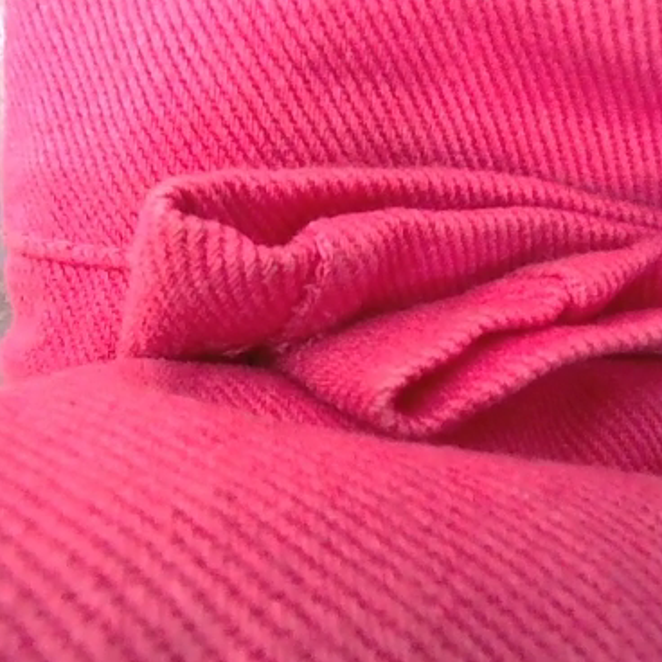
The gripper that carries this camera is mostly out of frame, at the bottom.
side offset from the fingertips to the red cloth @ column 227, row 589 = 1.2 centimetres left.
